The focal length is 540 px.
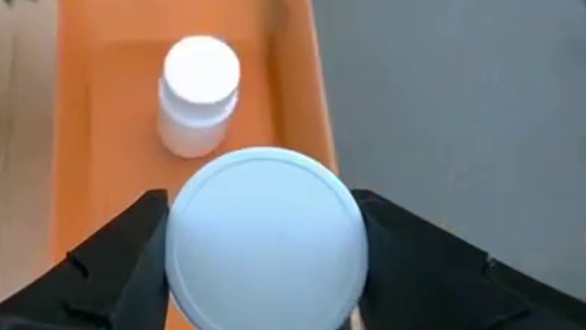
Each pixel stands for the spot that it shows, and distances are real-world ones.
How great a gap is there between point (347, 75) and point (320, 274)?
1.212 m

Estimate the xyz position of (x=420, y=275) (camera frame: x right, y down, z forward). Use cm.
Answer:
(1.7, 1.5, 7.9)

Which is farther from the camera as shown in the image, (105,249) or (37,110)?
(37,110)

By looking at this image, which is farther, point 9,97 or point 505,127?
point 505,127

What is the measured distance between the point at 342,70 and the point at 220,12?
3.255ft

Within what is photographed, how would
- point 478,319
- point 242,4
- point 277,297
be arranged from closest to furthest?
point 478,319 < point 277,297 < point 242,4

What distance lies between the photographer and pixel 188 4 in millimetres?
298

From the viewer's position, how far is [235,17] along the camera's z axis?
0.317m

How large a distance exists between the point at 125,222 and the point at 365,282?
0.137 feet

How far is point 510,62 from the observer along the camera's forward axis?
1414 millimetres

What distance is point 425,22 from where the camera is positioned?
1.384m

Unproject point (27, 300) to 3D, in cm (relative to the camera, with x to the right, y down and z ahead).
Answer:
(-3.1, 1.6, 6.1)

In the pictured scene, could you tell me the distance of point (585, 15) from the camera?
1.523m

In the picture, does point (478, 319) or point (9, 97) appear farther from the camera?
point (9, 97)

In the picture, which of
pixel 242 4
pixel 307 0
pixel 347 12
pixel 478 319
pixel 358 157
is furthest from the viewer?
pixel 347 12

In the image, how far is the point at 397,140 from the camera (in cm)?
126.4

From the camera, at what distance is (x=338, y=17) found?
4.347 ft

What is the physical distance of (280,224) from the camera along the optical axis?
3.75 inches

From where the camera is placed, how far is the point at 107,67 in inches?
12.13

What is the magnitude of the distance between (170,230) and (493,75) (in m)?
1.408

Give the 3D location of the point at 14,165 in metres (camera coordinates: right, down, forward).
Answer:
(-0.152, 0.001, 0.279)

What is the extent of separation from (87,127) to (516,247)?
1.154 meters

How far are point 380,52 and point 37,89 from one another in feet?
3.645
